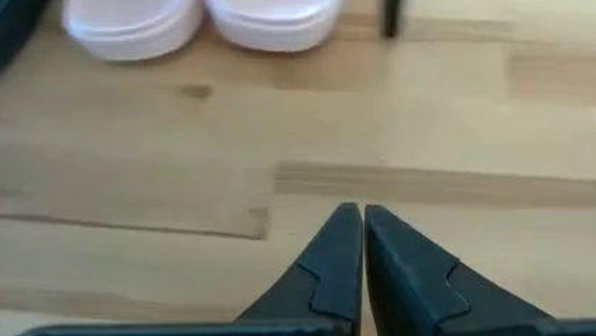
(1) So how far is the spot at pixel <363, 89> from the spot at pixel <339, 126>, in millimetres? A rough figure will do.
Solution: 27
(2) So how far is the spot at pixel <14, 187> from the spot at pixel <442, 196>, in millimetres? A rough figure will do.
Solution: 231
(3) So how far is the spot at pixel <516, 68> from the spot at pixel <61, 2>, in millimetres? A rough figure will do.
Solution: 291
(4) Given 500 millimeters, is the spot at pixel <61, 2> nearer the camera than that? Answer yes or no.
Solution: yes
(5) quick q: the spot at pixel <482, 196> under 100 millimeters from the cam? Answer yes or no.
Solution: no
